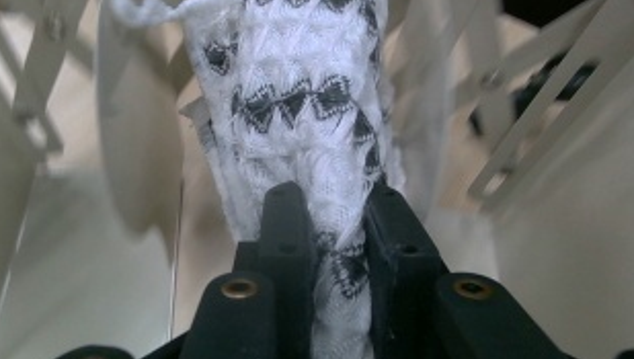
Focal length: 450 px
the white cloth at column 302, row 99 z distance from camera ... 0.101 meters
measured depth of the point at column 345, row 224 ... 0.094 meters
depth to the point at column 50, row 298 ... 0.211 meters
